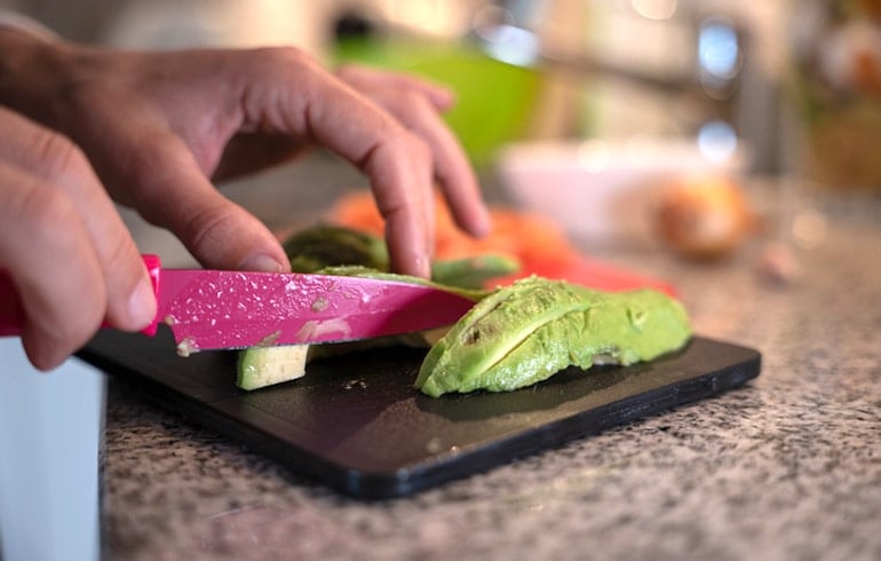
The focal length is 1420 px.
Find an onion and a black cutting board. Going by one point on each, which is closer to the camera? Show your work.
Onion: at (704, 216), depth ≈ 87.6 cm
Black cutting board: at (399, 420), depth ≈ 51.0 cm
Depths: 51.0 < 87.6
Closer to the camera: black cutting board
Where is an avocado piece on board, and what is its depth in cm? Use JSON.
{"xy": [550, 336], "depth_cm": 53.7}
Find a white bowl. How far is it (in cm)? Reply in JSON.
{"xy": [602, 182], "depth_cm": 97.8}
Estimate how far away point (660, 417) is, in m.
0.541
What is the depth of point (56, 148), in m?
0.488
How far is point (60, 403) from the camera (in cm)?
62.7
